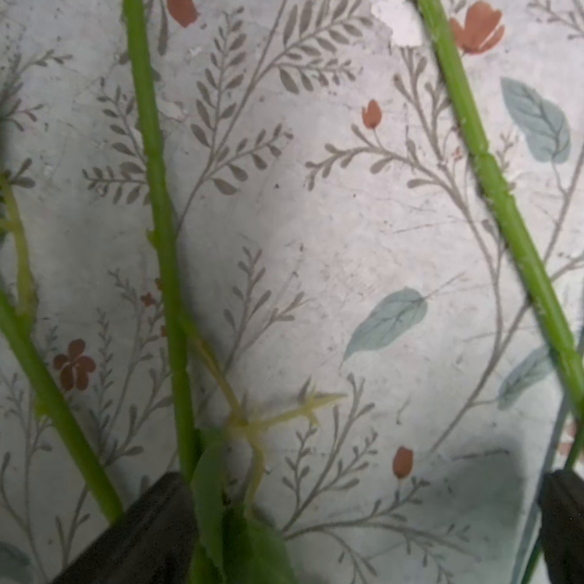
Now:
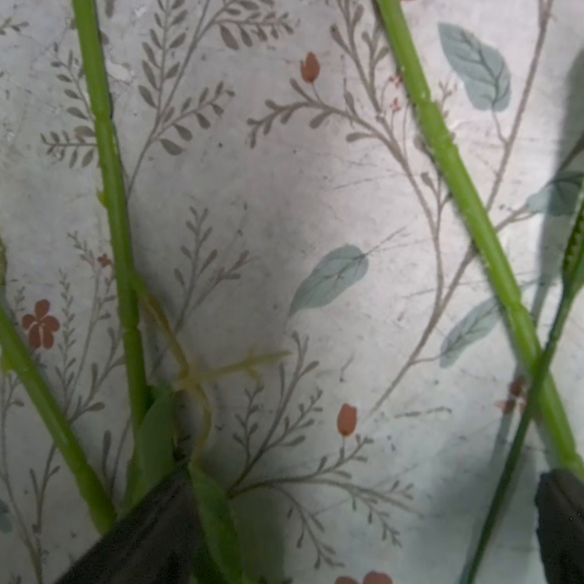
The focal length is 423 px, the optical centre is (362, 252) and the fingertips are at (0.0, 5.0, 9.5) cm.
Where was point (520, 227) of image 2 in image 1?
[578, 274]
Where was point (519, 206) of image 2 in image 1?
[578, 255]
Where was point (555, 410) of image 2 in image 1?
out of view
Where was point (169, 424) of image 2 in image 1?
[218, 470]
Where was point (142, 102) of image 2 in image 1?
[195, 141]
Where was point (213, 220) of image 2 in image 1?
[267, 261]
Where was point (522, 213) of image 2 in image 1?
[580, 261]
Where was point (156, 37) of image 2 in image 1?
[211, 77]
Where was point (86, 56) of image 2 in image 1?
[138, 91]
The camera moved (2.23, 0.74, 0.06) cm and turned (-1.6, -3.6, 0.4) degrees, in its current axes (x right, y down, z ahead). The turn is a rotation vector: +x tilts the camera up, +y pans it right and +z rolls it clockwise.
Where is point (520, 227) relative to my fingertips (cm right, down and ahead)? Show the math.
In image 1: (578, 274)
Lens distortion: small
Corrected for the turn = (578, 274) rotated by (1.6, 3.6, -0.4) degrees = (613, 261)
Disparity in x = 613 − 520 = 93 px
Pixels from centre = 613 − 362 = 251 px
Depth = (focal length × move right − pixels from centre × move ahead) / disparity = (423 × 2.23 − 251 × 0.06) / 93 = (943.29 − 15.06) / 93 = 928.23 / 93 = 10.0 cm
Right of the camera = (x − centre x) × depth / focal length = (520 − 362) × 10.0 / 423 = 3.7 cm
Down from the camera = (y − centre y) × depth / focal length = (227 − 252) × 10.0 / 423 = -0.6 cm
Offset = (right, down, depth) − fingertips = (3.7, -0.6, 10.0) − (0.0, 5.0, 9.5) = (3.7, -5.6, 0.5) cm
Would the fingertips close on that exact spot? no
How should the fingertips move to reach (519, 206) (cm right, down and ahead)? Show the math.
In image 1: (578, 255)
Lens distortion: small
Corrected for the turn = (578, 255) rotated by (1.6, 3.6, -0.4) degrees = (613, 241)
Disparity in x = 613 − 519 = 94 px
Pixels from centre = 613 − 362 = 251 px
Depth = (focal length × move right − pixels from centre × move ahead) / disparity = (423 × 2.23 − 251 × 0.06) / 94 = (943.29 − 15.06) / 94 = 928.23 / 94 = 9.9 cm
Right of the camera = (x − centre x) × depth / focal length = (519 − 362) × 9.9 / 423 = 3.7 cm
Down from the camera = (y − centre y) × depth / focal length = (206 − 252) × 9.9 / 423 = -1.1 cm
Offset = (right, down, depth) − fingertips = (3.7, -1.1, 9.9) − (0.0, 5.0, 9.5) = (3.7, -6.1, 0.4) cm
Would the fingertips close on that exact spot? no
